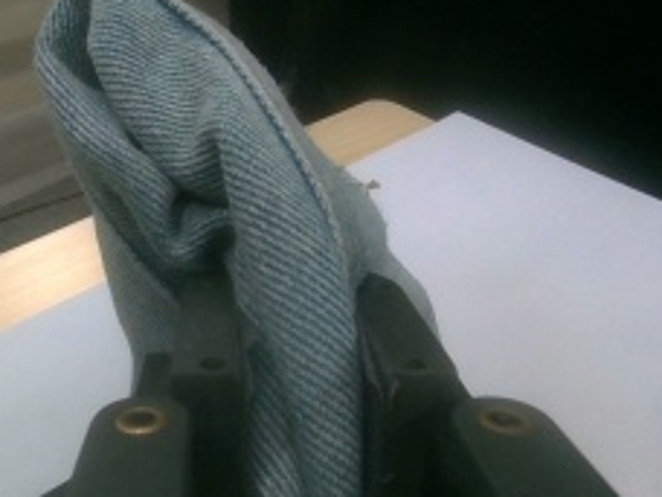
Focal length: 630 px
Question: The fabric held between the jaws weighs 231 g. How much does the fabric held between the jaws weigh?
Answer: It weighs 231 g.

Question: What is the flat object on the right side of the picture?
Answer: It is a white sheet that looks like paper.

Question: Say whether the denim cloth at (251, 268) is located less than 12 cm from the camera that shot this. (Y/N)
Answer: Y

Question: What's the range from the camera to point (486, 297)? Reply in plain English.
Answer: Point (486, 297) sits 47.0 cm from the camera.

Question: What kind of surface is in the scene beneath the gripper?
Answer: It is a light wooden surface partly covered by a white sheet.

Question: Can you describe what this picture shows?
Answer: A dark robotic gripper is holding a bunched-up piece of faded blue denim above a white sheet on a light wooden surface.

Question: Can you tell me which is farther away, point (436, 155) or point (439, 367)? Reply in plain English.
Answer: Between point (439, 367) and point (436, 155), the one that lies farther from the camera is point (436, 155).

